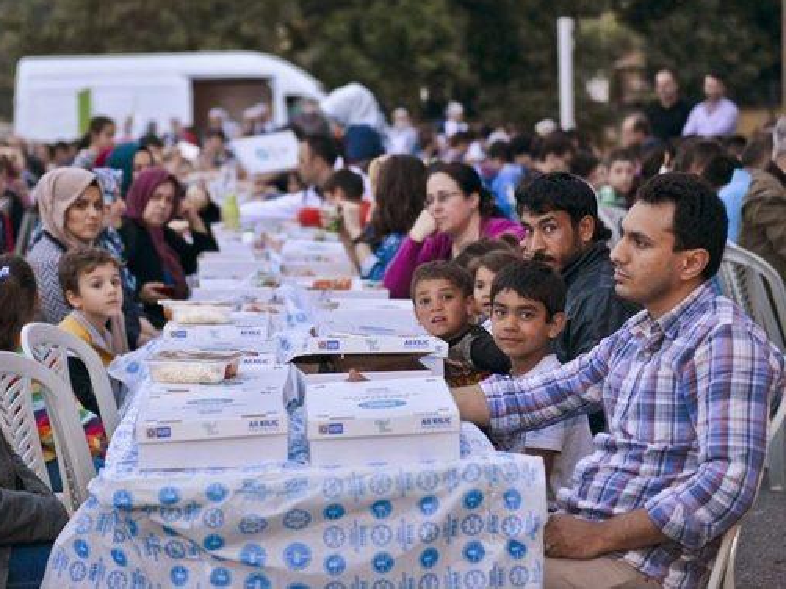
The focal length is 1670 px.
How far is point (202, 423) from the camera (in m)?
3.66
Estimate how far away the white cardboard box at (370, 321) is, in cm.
519.1
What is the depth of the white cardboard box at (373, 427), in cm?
361.7
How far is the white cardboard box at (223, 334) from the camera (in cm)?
516.0
